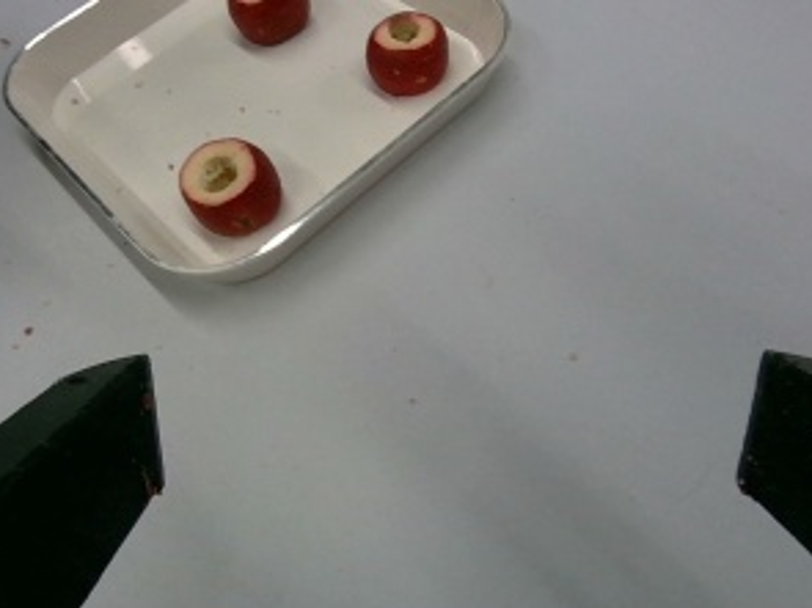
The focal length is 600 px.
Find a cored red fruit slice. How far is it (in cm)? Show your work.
Location: (229, 180)
Edges: (209, 142), (253, 230)
Apparent span = √((253 - 209)² + (230 - 142)²) = 98 px
Real span ≈ 3.2 cm
Distance = focal length × real span / apparent span = 600 × 3.2 / 98 = 19.6 cm
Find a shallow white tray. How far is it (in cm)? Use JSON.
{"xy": [139, 81], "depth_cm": 23.8}
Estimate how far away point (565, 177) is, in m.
0.20
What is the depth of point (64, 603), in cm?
6.7
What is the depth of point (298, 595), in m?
0.15
